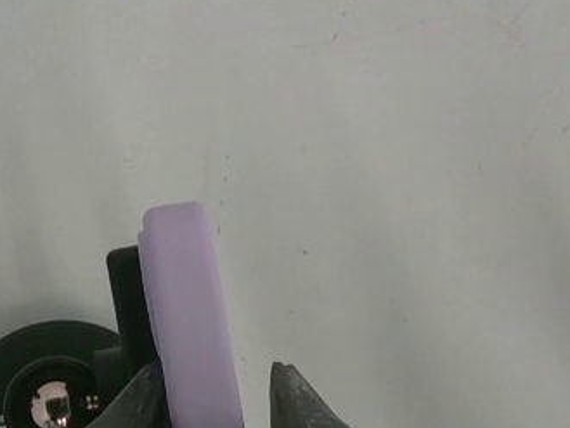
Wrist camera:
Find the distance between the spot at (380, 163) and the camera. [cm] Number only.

43.4

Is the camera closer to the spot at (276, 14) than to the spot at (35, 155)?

No

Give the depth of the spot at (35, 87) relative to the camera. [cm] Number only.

38.4

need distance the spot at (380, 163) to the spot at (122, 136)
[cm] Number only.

15.9

